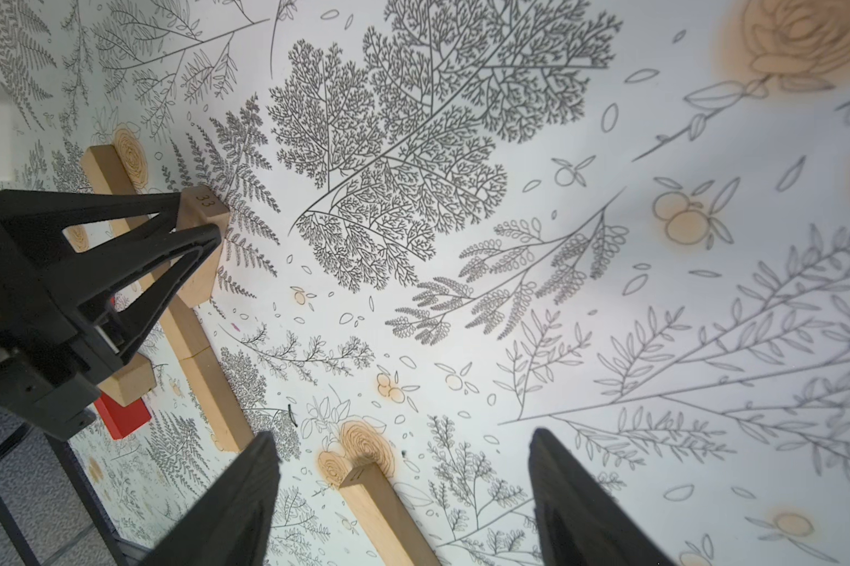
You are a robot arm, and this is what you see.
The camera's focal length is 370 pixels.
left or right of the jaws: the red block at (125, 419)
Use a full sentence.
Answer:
To reach the red block at (125, 419), the hand has to go left.
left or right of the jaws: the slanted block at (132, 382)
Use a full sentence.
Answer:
To reach the slanted block at (132, 382), the hand has to go left.
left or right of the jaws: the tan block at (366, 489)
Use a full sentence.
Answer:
To reach the tan block at (366, 489), the hand has to go left.
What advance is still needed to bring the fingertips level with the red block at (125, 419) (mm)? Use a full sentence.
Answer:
The forward distance from the fingertips along the gripper's pointing direction to the red block at (125, 419) is 189 mm.
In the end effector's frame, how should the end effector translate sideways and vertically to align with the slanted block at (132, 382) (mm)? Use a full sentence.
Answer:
Aligning the claw with the slanted block at (132, 382) in the gripper's own frame takes 242 mm left and 167 mm down.
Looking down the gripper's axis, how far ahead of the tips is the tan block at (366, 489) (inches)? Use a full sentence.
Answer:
The approach depth from the fingertips to the tan block at (366, 489) is about 2.5 in.
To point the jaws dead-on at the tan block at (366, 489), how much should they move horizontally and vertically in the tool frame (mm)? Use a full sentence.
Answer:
In the tool frame, pointing the fingers straight at the tan block at (366, 489) calls for a shift of 19 mm left and 120 mm down.
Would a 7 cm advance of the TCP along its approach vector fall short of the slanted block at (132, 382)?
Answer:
yes
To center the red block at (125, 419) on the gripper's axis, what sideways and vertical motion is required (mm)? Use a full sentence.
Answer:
The in-plane displacement from the gripper axis to the red block at (125, 419) amounts to 276 mm left and 226 mm down.
